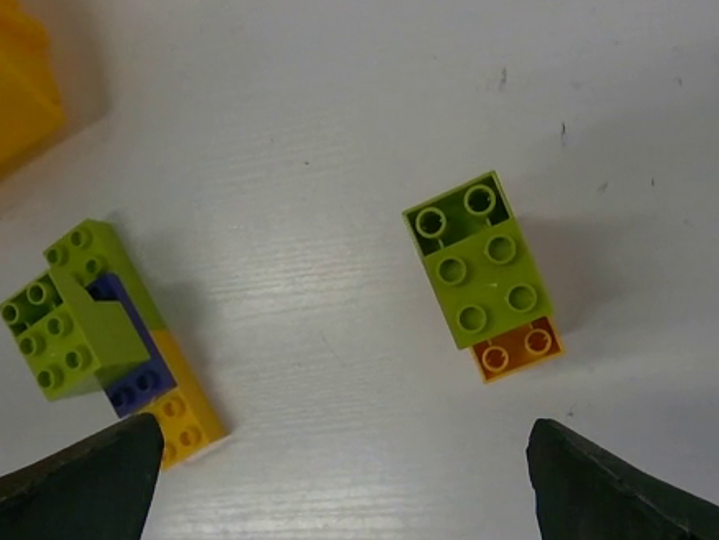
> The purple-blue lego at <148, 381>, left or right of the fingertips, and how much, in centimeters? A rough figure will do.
Roughly 10 centimeters to the left.
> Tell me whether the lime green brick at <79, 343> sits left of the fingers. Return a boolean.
true
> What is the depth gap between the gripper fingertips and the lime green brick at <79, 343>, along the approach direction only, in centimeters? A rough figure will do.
Approximately 9 centimeters.
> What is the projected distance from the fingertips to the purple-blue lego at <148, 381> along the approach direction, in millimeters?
It's 102 millimeters.
